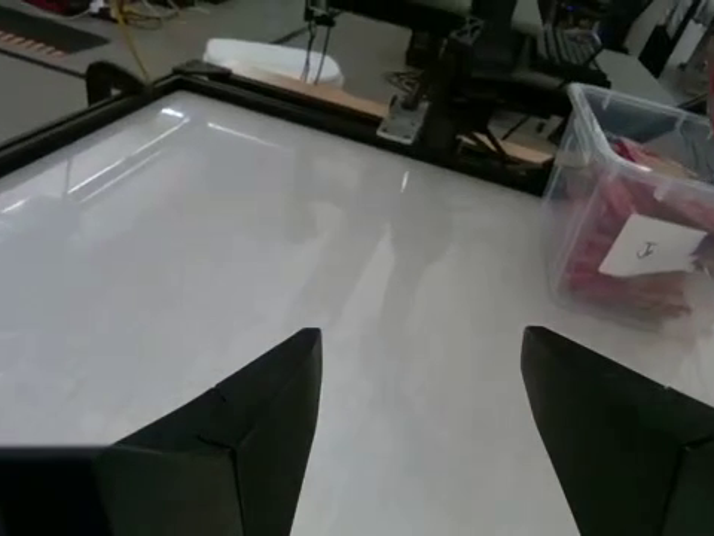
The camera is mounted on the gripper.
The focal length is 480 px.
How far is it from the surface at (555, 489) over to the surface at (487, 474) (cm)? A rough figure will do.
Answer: 4cm.
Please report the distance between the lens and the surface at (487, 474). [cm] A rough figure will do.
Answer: 29cm.
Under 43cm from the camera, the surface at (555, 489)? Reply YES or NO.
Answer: YES.
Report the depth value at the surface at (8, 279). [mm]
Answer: 348mm.
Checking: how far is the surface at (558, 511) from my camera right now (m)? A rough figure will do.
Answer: 0.28m.
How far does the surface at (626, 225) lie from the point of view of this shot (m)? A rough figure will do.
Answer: 0.37m.
